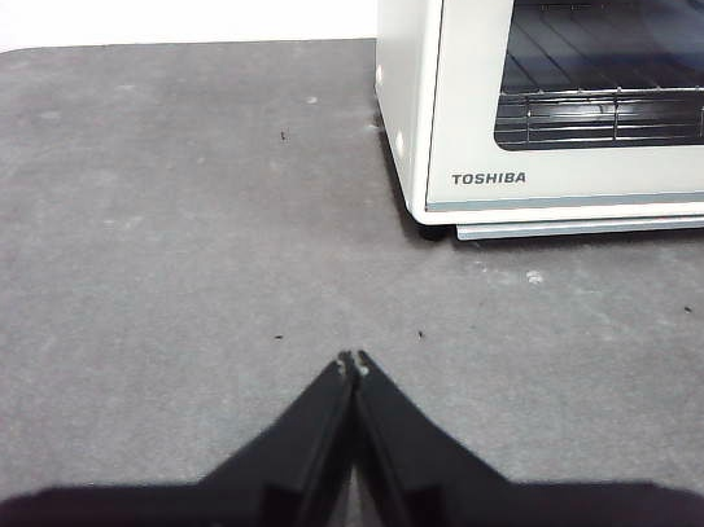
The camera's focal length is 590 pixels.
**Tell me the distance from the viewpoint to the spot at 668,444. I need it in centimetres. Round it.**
Somewhere near 25 cm.

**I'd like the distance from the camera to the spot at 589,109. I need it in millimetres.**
It's 310 mm away.

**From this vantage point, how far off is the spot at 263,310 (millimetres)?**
The camera is 324 mm from the spot at 263,310.

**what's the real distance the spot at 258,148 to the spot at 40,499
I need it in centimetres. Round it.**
The distance is about 45 cm.

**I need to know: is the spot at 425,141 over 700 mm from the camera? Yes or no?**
no

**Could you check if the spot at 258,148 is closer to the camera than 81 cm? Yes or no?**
yes

